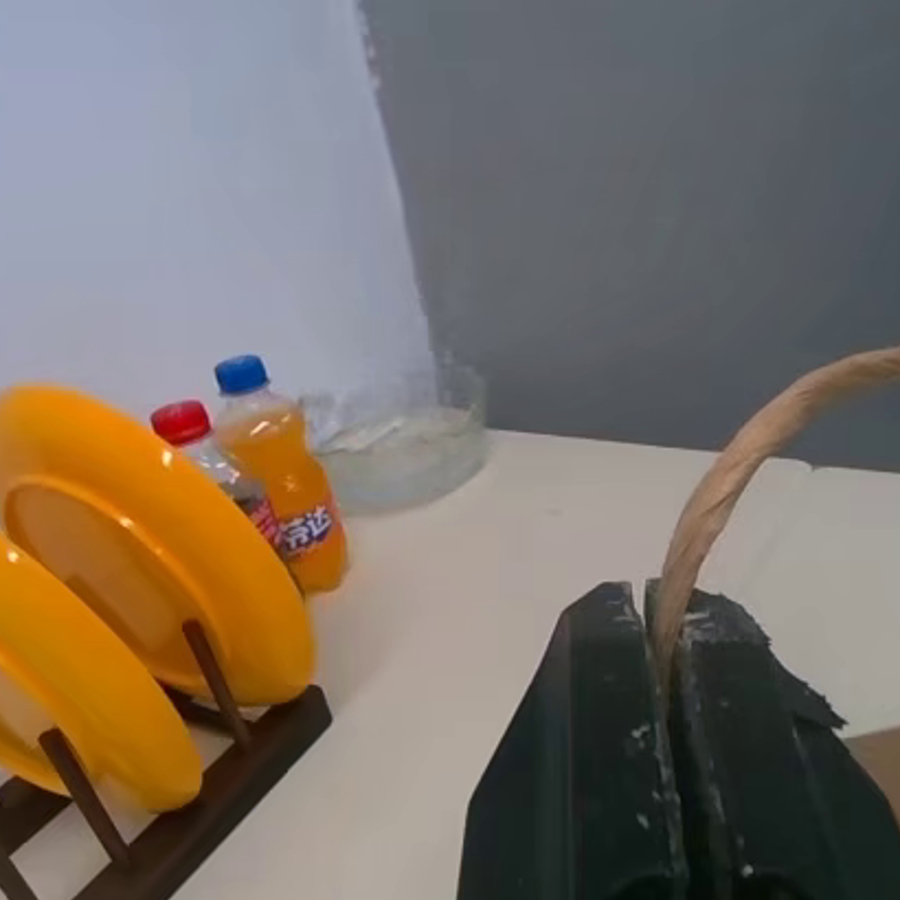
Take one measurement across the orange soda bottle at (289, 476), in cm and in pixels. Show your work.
Actual size ≈ 15.3 cm
Opposite edges: (224, 361), (344, 575)
Size in pixels = √((344 - 224)² + (575 - 361)²) = 245 px
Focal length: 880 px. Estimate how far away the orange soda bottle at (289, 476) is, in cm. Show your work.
Distance from the camera = focal length · actual size / size in pixels = 880 · 15.3 / 245 = 55.0 cm
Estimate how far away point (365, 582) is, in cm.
56.9
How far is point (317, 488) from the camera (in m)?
0.54
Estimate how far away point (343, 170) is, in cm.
73.2
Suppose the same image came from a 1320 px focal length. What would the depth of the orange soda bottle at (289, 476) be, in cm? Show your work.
Distance from the camera = focal length · actual size / size in pixels = 1320 · 15.3 / 245 = 82.4 cm
